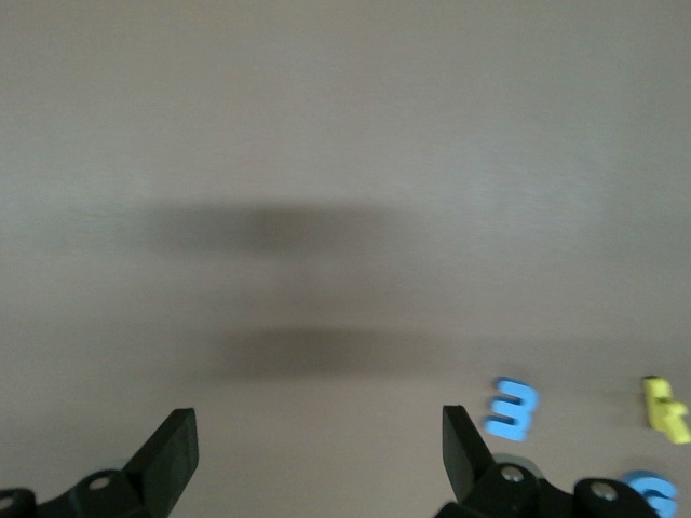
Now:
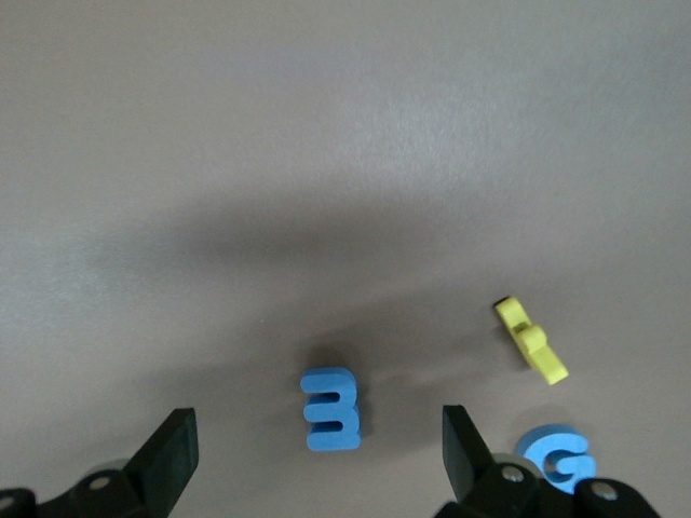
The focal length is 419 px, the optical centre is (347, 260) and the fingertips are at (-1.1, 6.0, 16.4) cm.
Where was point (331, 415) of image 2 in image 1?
[511, 413]
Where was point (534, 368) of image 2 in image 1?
[660, 429]
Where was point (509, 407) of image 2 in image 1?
[620, 450]
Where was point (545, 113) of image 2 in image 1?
out of view
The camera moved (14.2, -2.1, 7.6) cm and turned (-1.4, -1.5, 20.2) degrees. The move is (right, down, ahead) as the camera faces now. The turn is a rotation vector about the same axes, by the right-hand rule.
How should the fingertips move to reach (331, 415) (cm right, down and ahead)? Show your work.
Match in image 1: (511, 413)
Lens distortion: small
Corrected for the turn = (511, 413) rotated by (1.4, 1.5, -20.2) degrees = (564, 335)
Parallax in x = 564 - 331 = 233 px
Pixels from centre = 564 - 347 = 217 px
Depth = (focal length * move right - pixels from centre * move ahead) / parallax = (419 * 14.2 - 217 * 7.6) / 233 = (5949.8 - 1649.2) / 233 = 4300.6 / 233 = 18.5 cm
Right of the camera = (x - centre x) * depth / focal length = (331 - 347) * 18.5 / 419 = -0.7 cm
Down from the camera = (y - centre y) * depth / focal length = (415 - 260) * 18.5 / 419 = 6.8 cm
Offset = (right, down, depth) - fingertips = (-0.7, 6.8, 18.5) - (-1.1, 6.0, 16.4) = (0.4, 0.8, 2.1) cm
Would the fingertips close on that exact spot? no
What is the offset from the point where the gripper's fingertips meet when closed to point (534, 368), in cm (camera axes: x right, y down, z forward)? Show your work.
Match in image 1: (660, 429)
Lens distortion: small
Corrected for the turn = (660, 429) rotated by (1.4, 1.5, -20.2) degrees = (714, 299)
Parallax in x = 714 - 534 = 180 px
Pixels from centre = 714 - 347 = 367 px
Depth = (focal length * move right - pixels from centre * move ahead) / parallax = (419 * 14.2 - 367 * 7.6) / 180 = (5949.8 - 2789.2) / 180 = 3160.6 / 180 = 17.6 cm
Right of the camera = (x - centre x) * depth / focal length = (534 - 347) * 17.6 / 419 = 7.9 cm
Down from the camera = (y - centre y) * depth / focal length = (368 - 260) * 17.6 / 419 = 4.5 cm
Offset = (right, down, depth) - fingertips = (7.9, 4.5, 17.6) - (-1.1, 6.0, 16.4) = (9.0, -1.5, 1.2) cm
Would the fingertips close on that exact spot? no
